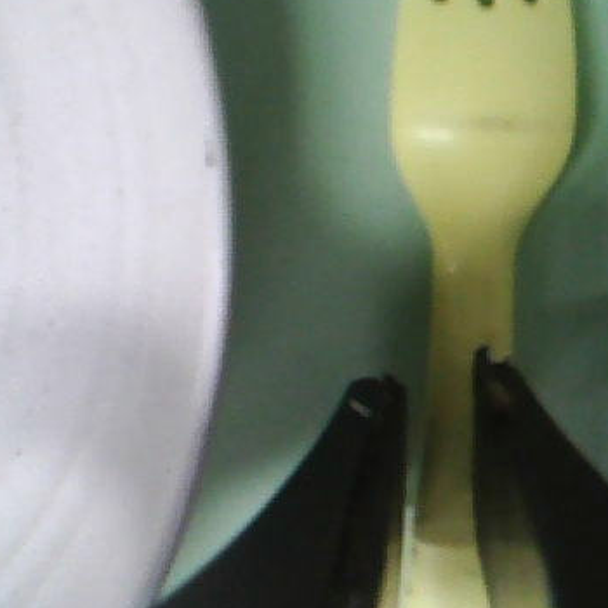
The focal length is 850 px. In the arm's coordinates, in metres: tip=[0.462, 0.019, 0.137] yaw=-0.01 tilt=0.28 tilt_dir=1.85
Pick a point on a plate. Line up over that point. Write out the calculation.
Plate: at (49, 165)
Where the gripper would land: (443, 433)
Error right in the picture: about -0.058 m
Error up in the picture: about 0.038 m
Picture right, in the arm's axes = (cos(yaw), sin(yaw)) = (cos(-0.01), sin(-0.01)) = (1.000, -0.010)
Picture up, in the arm's axes = (-sin(yaw), cos(yaw)) = (0.010, 1.000)
Move = error right * picture right + error up * picture up = -0.058 * (1.000, -0.010) + 0.038 * (0.010, 1.000) = (-0.058, 0.039) m
Goal = tip + move = (0.462, 0.019) + (-0.058, 0.039) = (0.404, 0.058) m
Distance to move = sqrt((-0.058)^2 + 0.039^2) = 0.070 m
Lined up before the move (within 0.02 m)? 0.070 >= 0.02, so no
